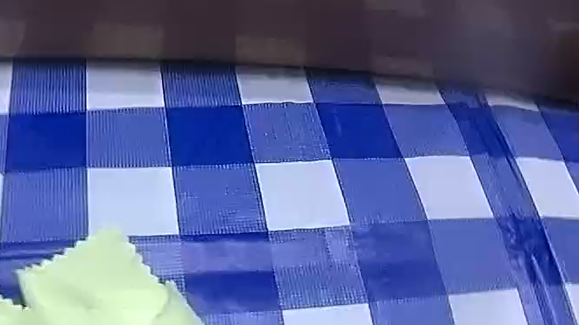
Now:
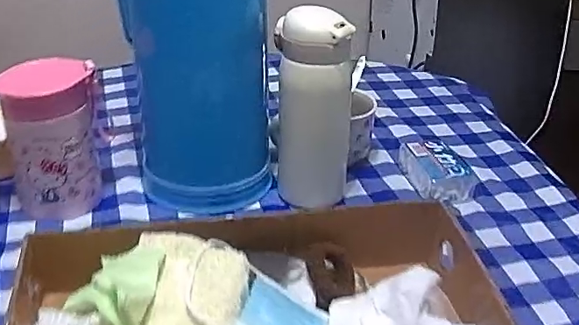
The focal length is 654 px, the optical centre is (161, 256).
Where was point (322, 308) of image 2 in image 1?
out of view
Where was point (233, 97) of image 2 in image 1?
out of view
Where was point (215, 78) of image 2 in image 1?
out of view
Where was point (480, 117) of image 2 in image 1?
out of view
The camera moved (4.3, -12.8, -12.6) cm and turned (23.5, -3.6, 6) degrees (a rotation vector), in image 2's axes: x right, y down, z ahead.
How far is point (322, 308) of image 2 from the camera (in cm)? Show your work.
Same point in image 1: out of view, so can't triangulate
Estimated depth ≈ 48.5 cm
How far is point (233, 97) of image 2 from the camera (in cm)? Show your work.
Same point in image 1: out of view, so can't triangulate
Estimated depth ≈ 56.6 cm
